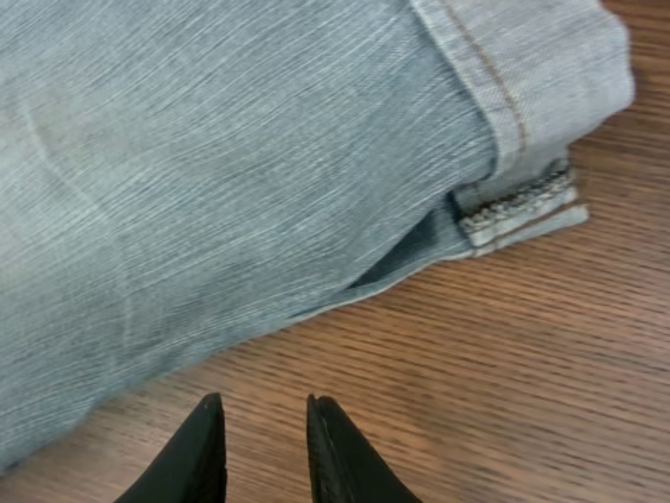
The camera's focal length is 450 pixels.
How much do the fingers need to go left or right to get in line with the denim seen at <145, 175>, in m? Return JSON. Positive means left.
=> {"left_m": 0.046}
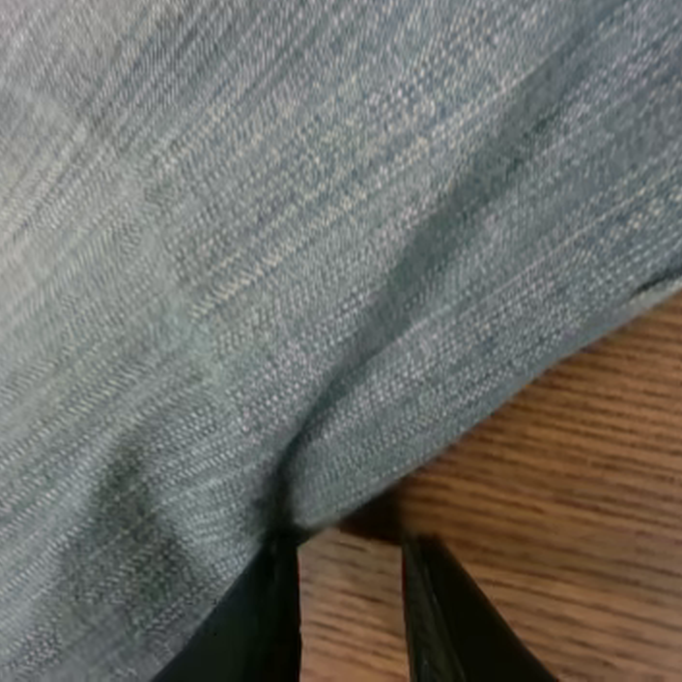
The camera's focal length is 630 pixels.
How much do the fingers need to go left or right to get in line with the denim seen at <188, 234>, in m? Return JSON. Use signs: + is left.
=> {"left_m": 0.030}
